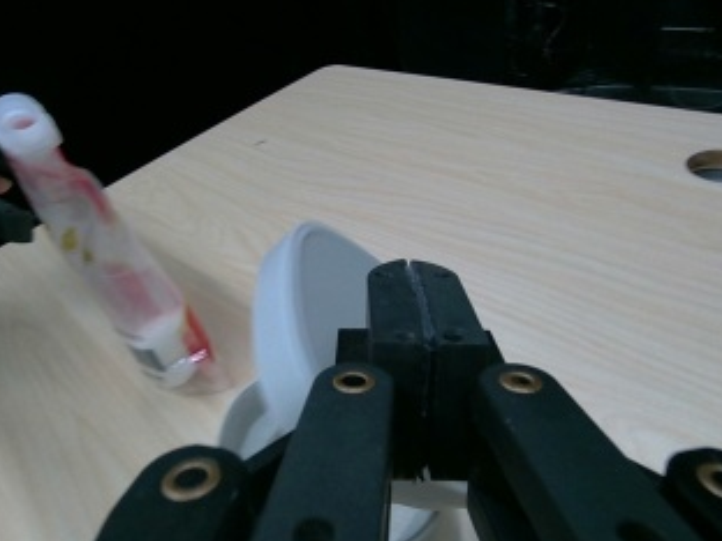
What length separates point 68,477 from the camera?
29.7 centimetres

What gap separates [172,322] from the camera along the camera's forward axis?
283 mm

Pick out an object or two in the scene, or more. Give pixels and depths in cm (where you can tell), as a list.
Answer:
- container (304, 310)
- pouch (100, 255): 24.8 cm

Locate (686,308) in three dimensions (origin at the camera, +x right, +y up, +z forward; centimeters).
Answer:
(19.3, -2.3, 29.5)

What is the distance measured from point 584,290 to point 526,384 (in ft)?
0.909

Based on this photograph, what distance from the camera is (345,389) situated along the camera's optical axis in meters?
0.071

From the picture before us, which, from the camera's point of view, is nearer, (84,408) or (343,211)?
(84,408)

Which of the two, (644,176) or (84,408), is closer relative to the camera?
(84,408)

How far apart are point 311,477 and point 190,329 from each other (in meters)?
0.259

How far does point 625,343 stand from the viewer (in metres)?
0.287

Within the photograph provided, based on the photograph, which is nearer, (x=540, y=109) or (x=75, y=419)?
(x=75, y=419)

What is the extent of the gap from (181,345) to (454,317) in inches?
9.36

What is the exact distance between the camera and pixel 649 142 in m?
0.431

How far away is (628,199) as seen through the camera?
0.380m

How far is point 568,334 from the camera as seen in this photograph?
0.983ft

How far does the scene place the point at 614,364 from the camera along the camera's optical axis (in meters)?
0.278

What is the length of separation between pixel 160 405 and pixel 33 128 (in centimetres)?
19.1

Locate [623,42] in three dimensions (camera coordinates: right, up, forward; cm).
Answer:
(88.0, 76.4, 166.6)
